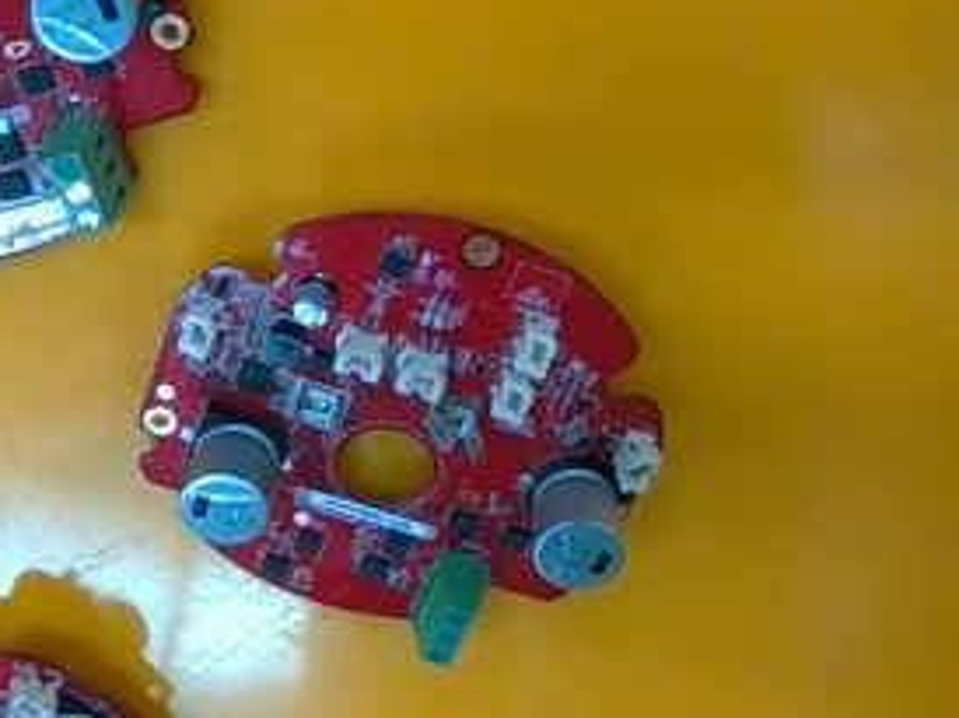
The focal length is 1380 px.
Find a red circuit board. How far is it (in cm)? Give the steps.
Pixel: (442, 327)
Endpoints: (165, 336), (633, 492)
Size in pixels = √((633 − 165)² + (492 − 336)²) = 493 px
Physical size ≈ 8.8 cm
Distance from the camera = focal length × physical size / size in pixels = 1380 × 8.8 / 493 = 24.6 cm
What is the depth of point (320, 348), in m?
0.242
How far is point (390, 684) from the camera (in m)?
0.282
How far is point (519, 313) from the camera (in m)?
0.237
